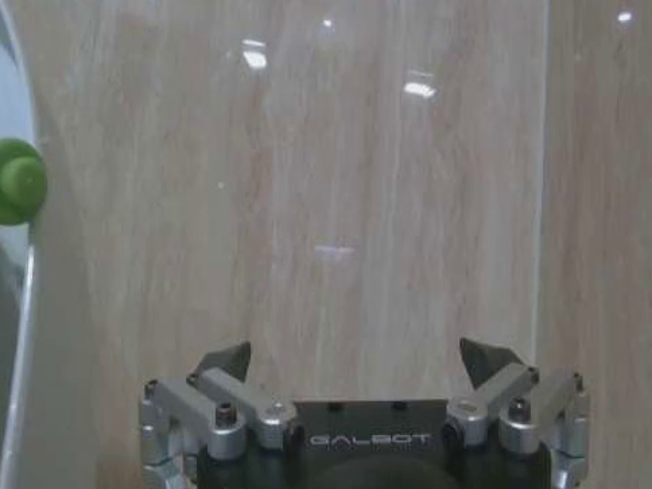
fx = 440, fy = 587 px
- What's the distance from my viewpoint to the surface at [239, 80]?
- Depth: 57.2 cm.
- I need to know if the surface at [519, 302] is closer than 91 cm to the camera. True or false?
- True
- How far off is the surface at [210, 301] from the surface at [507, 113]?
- approx 44.0 cm
